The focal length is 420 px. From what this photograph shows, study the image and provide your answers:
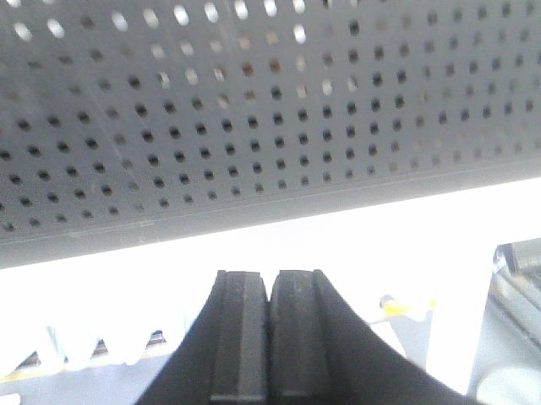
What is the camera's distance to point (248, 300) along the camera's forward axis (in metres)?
0.096

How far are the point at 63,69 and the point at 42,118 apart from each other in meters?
0.032

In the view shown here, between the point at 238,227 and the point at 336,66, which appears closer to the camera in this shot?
the point at 336,66

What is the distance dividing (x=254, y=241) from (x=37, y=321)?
148 mm

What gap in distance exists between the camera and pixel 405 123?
0.917 ft

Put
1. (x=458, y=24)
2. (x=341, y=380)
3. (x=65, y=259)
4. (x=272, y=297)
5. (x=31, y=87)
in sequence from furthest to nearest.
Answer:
(x=65, y=259) > (x=458, y=24) > (x=31, y=87) > (x=272, y=297) > (x=341, y=380)

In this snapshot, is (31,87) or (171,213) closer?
(31,87)

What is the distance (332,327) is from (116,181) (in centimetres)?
21.4

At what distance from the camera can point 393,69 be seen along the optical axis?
26.0 cm

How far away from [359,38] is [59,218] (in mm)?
216

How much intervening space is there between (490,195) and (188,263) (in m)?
0.226

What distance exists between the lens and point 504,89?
0.282m

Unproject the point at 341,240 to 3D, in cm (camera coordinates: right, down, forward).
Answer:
(5.0, 3.6, 29.9)

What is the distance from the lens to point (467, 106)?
11.13 inches

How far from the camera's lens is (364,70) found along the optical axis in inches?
10.13

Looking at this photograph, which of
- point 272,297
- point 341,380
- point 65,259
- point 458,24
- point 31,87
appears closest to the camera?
point 341,380

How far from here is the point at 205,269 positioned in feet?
0.938

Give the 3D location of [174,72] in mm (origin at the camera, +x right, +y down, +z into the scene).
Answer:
(-54, -67, 238)

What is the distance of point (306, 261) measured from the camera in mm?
296

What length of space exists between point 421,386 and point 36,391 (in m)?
1.390

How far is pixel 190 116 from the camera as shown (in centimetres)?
25.2

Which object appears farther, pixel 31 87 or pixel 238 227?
pixel 238 227

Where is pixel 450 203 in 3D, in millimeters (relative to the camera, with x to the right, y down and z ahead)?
(132, 10, 311)
